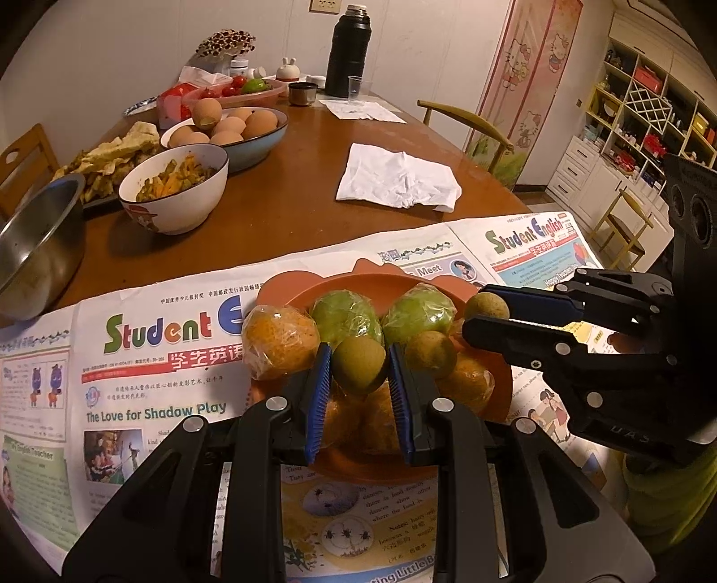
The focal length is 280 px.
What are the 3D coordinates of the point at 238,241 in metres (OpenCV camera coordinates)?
(-0.108, -0.041, 0.229)

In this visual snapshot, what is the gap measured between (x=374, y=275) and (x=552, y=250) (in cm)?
27.9

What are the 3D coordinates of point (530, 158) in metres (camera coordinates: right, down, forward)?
(1.526, -1.131, 1.905)

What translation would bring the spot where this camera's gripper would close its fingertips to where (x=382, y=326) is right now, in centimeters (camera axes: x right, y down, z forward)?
(1.4, -1.1, 3.1)

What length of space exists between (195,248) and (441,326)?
0.212 metres

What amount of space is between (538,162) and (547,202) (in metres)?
0.551

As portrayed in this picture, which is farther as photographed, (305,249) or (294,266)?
(305,249)

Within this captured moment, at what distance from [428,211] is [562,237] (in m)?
0.223

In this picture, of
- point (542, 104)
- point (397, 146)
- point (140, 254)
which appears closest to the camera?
point (140, 254)

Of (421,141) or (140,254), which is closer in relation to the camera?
(140,254)

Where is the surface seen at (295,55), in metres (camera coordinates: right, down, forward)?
(-0.234, -0.867, 0.748)

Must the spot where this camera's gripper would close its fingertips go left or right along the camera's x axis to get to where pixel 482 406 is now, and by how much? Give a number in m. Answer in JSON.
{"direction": "right", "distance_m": 0.069}

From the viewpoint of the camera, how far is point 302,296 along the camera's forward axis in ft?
0.556

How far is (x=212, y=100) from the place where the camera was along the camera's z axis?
0.278 meters

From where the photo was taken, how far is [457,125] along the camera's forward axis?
4.497ft

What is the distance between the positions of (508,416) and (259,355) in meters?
0.169

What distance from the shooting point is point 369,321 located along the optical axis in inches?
5.80

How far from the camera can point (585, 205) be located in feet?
6.795

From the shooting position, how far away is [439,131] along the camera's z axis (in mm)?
1353

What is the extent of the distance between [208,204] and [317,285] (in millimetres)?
133

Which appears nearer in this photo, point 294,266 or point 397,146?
point 294,266

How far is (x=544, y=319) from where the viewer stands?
122mm

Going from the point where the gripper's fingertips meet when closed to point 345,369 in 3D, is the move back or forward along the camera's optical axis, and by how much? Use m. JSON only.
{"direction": "back", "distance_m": 0.022}

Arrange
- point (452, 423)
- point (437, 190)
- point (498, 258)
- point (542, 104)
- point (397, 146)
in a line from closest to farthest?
point (452, 423)
point (498, 258)
point (437, 190)
point (397, 146)
point (542, 104)

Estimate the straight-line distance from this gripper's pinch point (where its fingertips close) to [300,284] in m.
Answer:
0.067

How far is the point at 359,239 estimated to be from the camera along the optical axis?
9.86 inches

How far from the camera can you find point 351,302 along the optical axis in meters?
0.153
